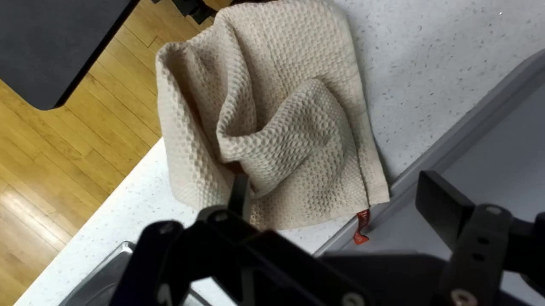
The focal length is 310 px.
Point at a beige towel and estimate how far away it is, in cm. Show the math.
Pixel: (262, 102)
Edge pixels: (164, 141), (363, 93)
Size in pixels = sqrt((363 - 164)^2 + (141 - 93)^2) = 205 px
Actual size ≈ 17.1 cm
Depth = focal length * actual size / size in pixels = 310 * 17.1 / 205 = 25.9 cm
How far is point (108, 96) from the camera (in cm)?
119.7
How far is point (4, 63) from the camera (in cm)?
34.1
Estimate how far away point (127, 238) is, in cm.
33.4
